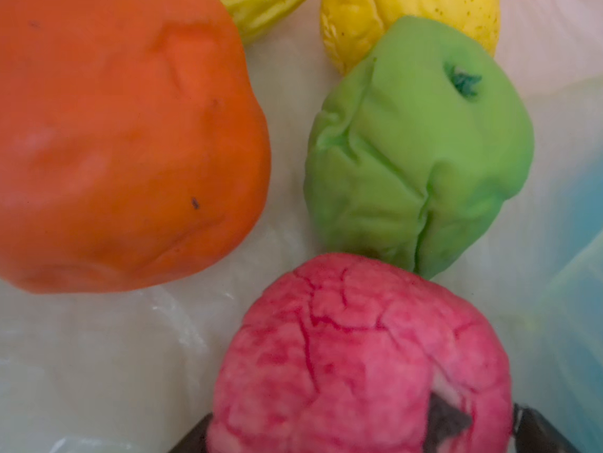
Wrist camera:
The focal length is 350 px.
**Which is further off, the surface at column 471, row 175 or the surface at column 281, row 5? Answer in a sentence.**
The surface at column 281, row 5 is deeper.

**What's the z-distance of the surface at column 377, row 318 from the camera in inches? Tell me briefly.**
About 3.0 inches.

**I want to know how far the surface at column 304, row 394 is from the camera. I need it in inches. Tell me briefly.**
Looks like 2.9 inches.

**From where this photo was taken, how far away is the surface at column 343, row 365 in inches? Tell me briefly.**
About 2.9 inches.

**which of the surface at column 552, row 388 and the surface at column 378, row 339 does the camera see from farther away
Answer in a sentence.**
It's the surface at column 552, row 388.

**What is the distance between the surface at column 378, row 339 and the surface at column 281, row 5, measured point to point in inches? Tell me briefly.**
~4.6 inches

